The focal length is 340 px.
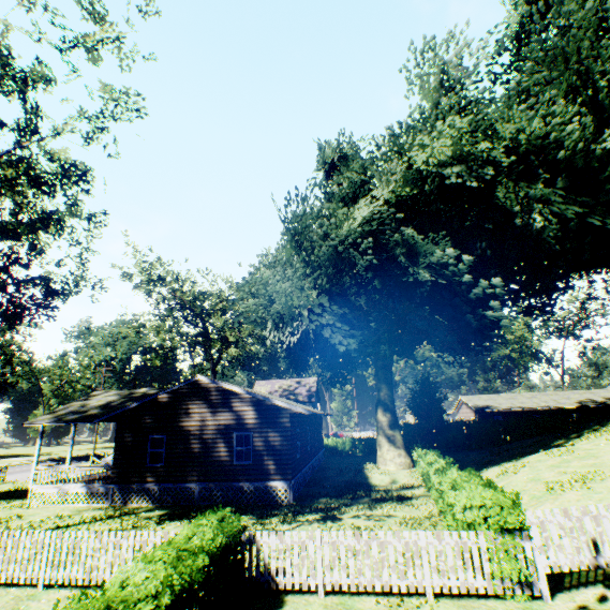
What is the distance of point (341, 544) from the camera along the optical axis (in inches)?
329

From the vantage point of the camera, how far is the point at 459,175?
22.4m

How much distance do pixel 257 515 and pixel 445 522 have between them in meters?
8.35

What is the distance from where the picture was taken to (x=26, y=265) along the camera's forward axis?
18987 mm

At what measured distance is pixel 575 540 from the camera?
779 centimetres

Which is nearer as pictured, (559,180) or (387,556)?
(387,556)

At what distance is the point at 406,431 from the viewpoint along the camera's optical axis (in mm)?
40240

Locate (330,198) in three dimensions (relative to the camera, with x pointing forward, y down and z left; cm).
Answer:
(2959, -906, -221)

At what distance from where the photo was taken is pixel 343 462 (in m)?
32.9

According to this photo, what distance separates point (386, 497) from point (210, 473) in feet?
30.8

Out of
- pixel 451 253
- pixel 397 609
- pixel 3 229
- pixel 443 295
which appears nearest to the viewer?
pixel 397 609

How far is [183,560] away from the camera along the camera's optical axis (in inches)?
230

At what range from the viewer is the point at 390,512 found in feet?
49.3

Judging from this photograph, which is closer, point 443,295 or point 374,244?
point 443,295

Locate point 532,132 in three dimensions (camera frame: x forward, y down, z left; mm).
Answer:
(21443, -10586, -13976)

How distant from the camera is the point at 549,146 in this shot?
20.3m

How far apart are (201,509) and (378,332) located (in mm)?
14135

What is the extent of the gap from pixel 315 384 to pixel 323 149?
42782 mm

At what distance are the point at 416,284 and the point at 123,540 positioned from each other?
656 inches

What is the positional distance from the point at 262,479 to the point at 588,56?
76.0 ft

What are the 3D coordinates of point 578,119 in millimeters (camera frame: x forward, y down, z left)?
(21408, -11335, -16748)

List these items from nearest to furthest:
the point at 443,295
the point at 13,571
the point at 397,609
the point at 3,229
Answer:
the point at 397,609, the point at 13,571, the point at 3,229, the point at 443,295
